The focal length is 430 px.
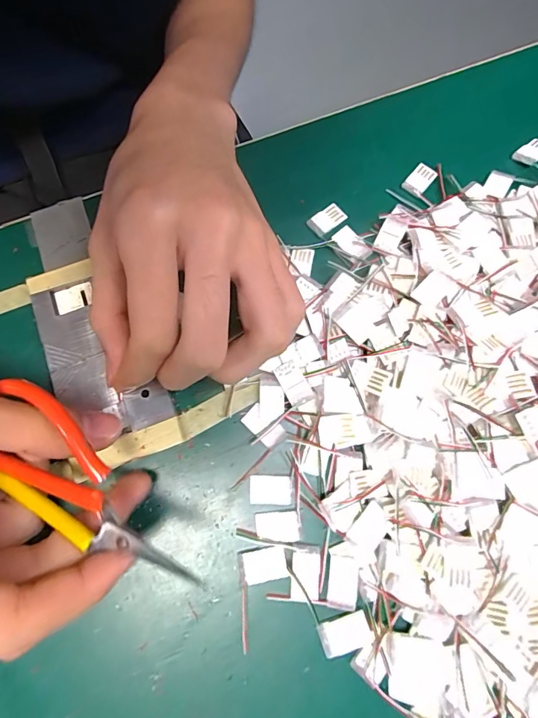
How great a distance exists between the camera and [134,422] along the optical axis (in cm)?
19.3

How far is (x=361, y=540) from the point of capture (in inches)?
7.77

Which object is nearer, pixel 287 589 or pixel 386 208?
pixel 287 589

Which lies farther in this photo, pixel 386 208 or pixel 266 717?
pixel 386 208

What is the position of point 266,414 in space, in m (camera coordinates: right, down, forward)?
(-0.002, 0.023, 0.203)

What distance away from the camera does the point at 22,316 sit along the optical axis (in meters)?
0.21

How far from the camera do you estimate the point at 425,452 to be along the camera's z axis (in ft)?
0.63

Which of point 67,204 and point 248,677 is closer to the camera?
point 248,677

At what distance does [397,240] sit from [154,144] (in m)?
0.13

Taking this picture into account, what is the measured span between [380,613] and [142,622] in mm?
97

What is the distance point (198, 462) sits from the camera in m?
0.20

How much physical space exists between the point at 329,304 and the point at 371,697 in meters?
0.16

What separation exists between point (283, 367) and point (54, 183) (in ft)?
0.97

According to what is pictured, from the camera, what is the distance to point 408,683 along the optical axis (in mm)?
193

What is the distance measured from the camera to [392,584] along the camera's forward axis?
7.69 inches

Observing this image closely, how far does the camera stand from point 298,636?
0.644 ft

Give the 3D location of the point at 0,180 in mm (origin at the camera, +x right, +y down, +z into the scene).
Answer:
(-246, -164, 352)

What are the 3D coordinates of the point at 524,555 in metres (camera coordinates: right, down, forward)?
(0.097, 0.072, 0.189)

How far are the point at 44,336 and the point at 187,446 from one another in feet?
0.28

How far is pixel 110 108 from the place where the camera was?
0.34 meters

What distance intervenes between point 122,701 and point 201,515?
0.07m
